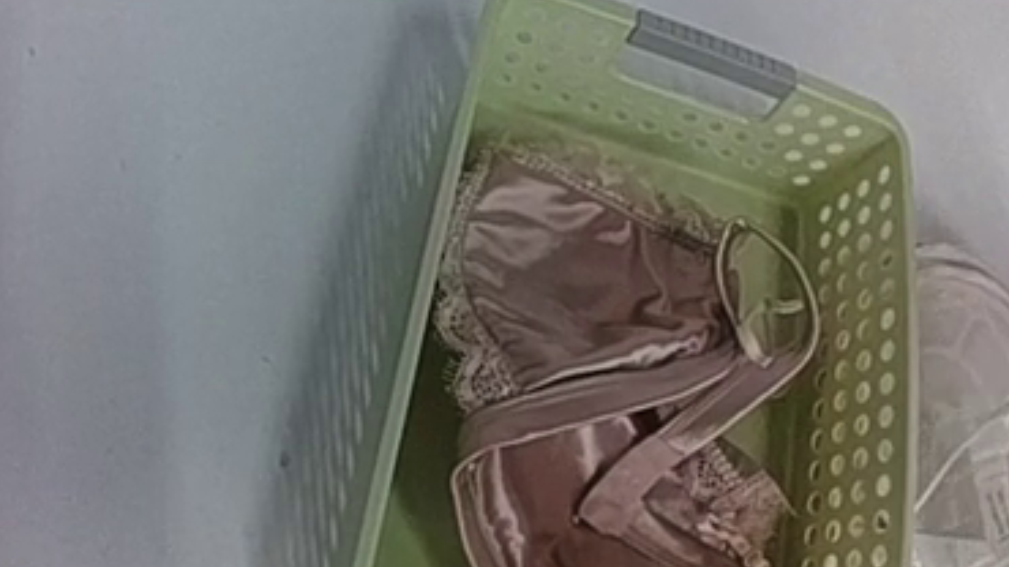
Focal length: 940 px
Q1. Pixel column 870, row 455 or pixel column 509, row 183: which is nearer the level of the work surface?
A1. Pixel column 509, row 183 is lower.

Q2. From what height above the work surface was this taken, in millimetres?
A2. The camera is at 368 millimetres.

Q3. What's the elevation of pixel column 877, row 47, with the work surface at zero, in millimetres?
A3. It's 0 millimetres up.

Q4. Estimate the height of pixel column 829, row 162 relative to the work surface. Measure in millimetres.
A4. It's 45 millimetres up.

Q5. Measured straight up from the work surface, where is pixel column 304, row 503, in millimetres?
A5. Its height is 0 millimetres.

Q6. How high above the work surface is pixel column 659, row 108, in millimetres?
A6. Its height is 41 millimetres.

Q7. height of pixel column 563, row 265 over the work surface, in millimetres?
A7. It's 21 millimetres up.

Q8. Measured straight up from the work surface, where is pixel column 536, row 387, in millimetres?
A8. It's 61 millimetres up.

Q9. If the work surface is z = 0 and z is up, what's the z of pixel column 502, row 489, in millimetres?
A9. It's 49 millimetres up.

